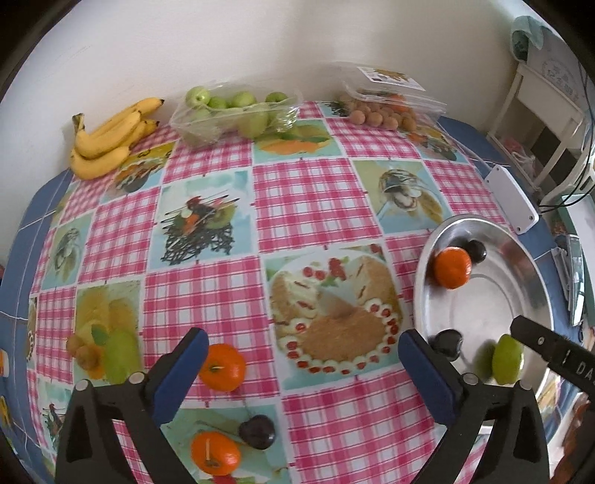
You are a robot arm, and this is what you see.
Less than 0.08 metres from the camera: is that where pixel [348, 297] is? No
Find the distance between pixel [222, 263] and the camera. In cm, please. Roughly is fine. 20 centimetres, roughly.
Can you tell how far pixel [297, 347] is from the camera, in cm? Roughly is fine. Its depth is about 17 centimetres.
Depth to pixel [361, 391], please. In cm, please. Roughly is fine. Estimated at 16 centimetres.
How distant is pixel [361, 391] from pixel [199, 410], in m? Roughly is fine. Somewhere around 0.13 metres.
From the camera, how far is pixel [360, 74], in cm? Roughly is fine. The camera is 26 centimetres from pixel [360, 74].
